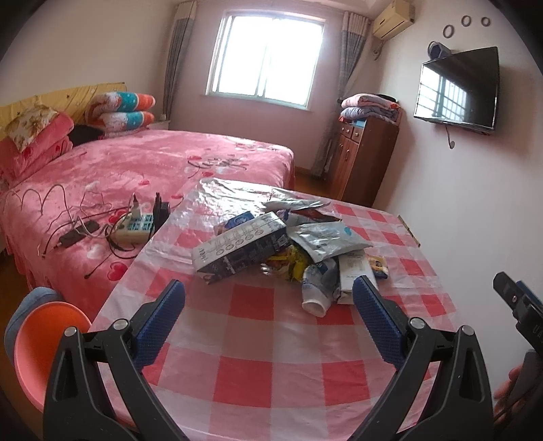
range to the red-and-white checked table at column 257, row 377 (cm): 17.0
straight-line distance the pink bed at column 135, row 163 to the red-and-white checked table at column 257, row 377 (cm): 107.6
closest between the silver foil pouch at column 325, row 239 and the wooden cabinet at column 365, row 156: silver foil pouch
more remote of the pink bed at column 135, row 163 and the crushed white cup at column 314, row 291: pink bed
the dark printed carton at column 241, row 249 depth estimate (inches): 10.2
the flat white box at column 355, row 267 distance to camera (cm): 29.0
